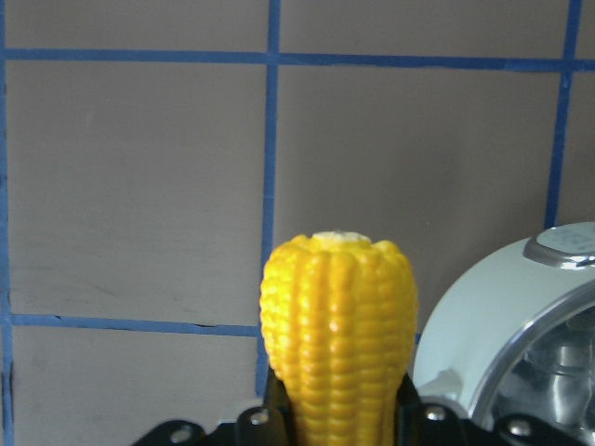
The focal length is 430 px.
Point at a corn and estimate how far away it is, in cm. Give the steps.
Position in the image: (339, 324)
Endpoints: (263, 339), (414, 339)
Size in the image = 414 - 263 = 151 px
Real size ~ 4.5 cm
Distance = focal length * real size / size in the image = 430 * 4.5 / 151 = 12.8 cm
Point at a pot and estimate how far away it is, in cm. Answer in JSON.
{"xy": [502, 317], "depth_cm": 26.0}
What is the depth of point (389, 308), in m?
0.120
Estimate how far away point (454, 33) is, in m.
0.354
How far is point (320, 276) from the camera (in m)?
0.119
